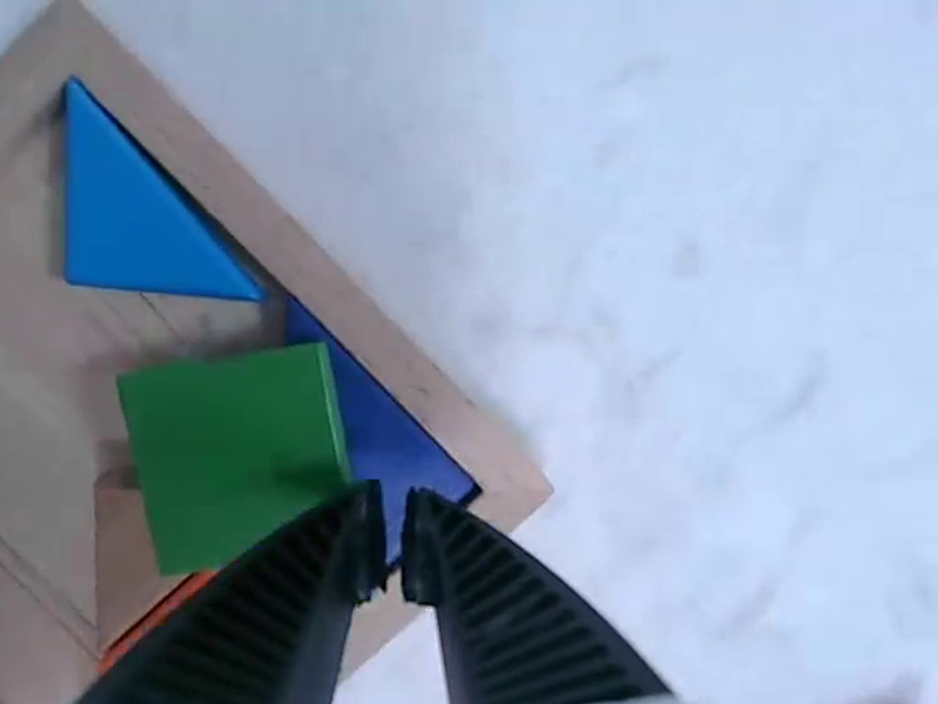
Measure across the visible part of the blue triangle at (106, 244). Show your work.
True size ≈ 2.5 cm
Edges: (66, 281), (174, 182)
Size in the image = sqrt((174 - 66)^2 + (281 - 182)^2) = 147 px
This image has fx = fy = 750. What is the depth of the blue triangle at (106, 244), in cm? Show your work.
Distance from the camera = focal length * true size / size in the image = 750 * 2.5 / 147 = 12.8 cm
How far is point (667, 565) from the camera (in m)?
0.15
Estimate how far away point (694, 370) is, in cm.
14.5
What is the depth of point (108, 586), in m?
0.14
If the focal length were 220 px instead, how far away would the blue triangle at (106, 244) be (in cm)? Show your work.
Distance from the camera = focal length * true size / size in the image = 220 * 2.5 / 147 = 3.7 cm
